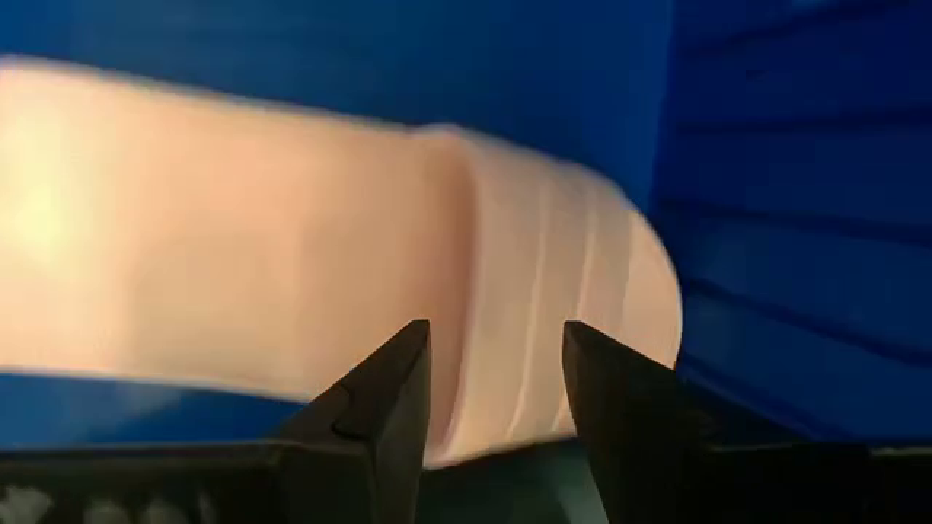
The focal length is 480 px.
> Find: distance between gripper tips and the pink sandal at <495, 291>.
2.2 centimeters
